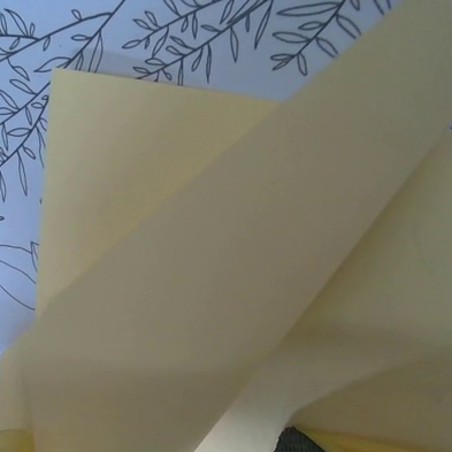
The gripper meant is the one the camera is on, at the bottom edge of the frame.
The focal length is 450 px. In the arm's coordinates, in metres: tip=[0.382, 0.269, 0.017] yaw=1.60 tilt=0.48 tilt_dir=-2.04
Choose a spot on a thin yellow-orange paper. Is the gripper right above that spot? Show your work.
Thin yellow-orange paper: pixel (194, 252)
Spot straight below the gripper: (166, 446)
Offset right in the picture ~ 0.007 m
Offset up in the picture ~ 0.041 m
Picture right, in the arm's axes = (cos(yaw), sin(yaw)) = (cos(1.60), sin(1.60)) = (-0.029, 1.000)
Picture up, in the arm's axes = (-sin(yaw), cos(yaw)) = (-1.000, -0.029)
Move = offset right * picture right + offset up * picture up = 0.007 * (-0.029, 1.000) + 0.041 * (-1.000, -0.029) = (-0.041, 0.006) m
Target = tip + move = (0.382, 0.269) + (-0.041, 0.006) = (0.341, 0.275) m
Length of the move = sqrt((-0.041)**2 + 0.006**2) = 0.041 m
Lined up (within 0.02 m)? 0.041 >= 0.02, so no
